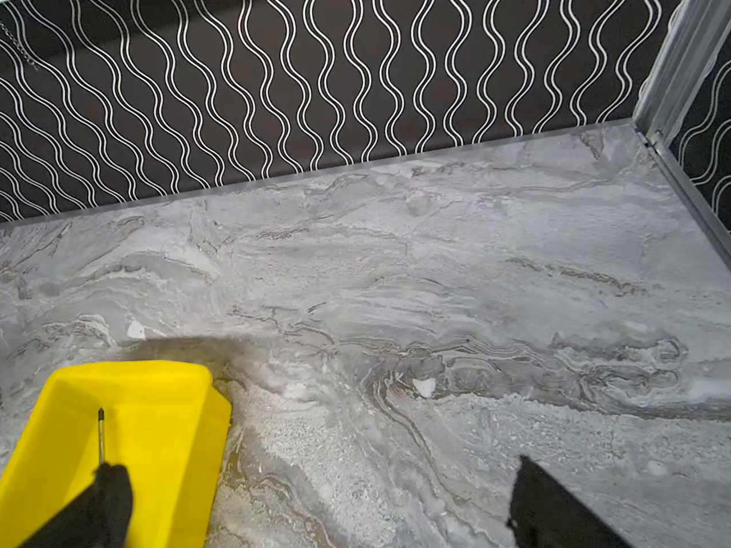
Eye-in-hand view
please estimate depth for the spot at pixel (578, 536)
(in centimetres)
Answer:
7.9
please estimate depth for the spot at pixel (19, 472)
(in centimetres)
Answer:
30.6
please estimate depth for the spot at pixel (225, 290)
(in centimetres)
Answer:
47.1
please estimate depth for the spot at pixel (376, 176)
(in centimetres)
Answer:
54.1
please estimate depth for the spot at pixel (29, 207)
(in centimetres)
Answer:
63.8
